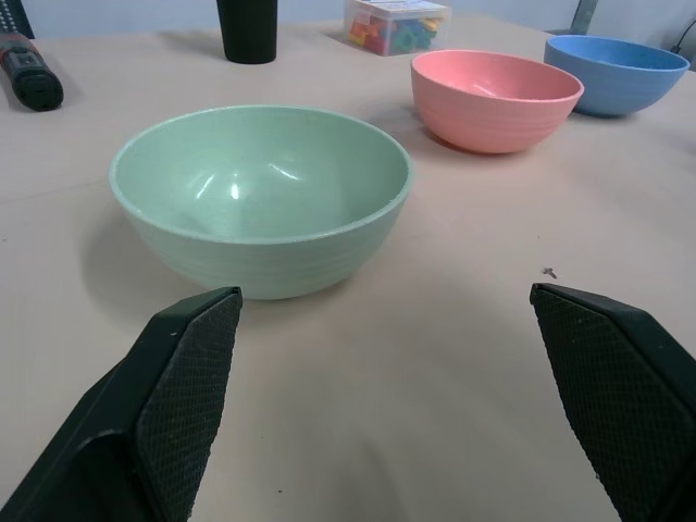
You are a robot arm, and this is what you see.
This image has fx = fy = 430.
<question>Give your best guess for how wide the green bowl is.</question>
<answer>115 millimetres</answer>
